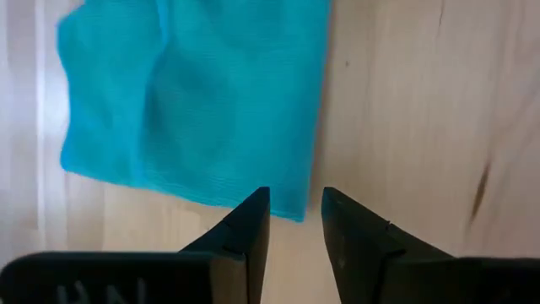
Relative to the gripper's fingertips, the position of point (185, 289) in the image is lower.
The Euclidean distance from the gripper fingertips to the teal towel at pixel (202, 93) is 92 mm.
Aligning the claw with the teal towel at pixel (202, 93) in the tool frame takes 52 mm to the left and 34 mm up.
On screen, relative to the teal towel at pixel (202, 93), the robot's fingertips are lower.
